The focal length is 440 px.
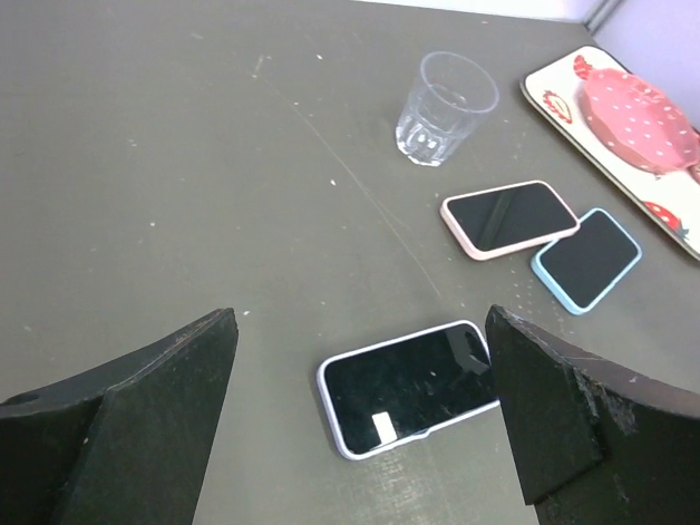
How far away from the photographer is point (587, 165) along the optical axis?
565mm

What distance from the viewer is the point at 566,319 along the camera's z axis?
0.43m

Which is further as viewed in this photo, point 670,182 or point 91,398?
point 670,182

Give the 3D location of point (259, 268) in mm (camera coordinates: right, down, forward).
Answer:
(-75, 5, 363)

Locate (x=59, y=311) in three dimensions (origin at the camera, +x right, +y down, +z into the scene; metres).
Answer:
(-0.204, 0.034, 0.305)

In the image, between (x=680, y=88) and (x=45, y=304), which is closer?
(x=45, y=304)

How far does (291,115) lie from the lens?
18.01 inches

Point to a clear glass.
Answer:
(445, 106)

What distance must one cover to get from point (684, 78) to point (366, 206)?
0.64 metres

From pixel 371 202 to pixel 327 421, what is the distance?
0.698 ft

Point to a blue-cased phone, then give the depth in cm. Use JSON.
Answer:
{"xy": [586, 258], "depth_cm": 46.3}

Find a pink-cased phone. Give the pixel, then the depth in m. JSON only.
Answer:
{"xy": [509, 215], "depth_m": 0.453}

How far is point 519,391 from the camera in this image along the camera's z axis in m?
0.12

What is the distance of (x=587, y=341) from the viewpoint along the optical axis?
425 mm

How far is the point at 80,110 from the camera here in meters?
0.39

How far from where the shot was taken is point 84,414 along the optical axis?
2.74 inches

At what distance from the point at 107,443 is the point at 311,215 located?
0.34 meters

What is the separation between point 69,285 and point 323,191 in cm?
22.4

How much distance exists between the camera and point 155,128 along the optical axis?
15.83 inches

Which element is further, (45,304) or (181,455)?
(45,304)
